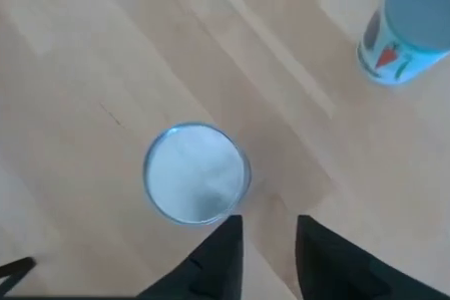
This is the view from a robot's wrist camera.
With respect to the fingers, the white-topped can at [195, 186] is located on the left.
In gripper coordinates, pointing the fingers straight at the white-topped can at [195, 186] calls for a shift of 3.5 centimeters to the left and 2.3 centimeters down.
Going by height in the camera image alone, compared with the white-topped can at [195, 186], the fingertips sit lower.
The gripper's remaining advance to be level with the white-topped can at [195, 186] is 10.1 centimeters.
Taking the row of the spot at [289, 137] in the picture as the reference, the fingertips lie below it.
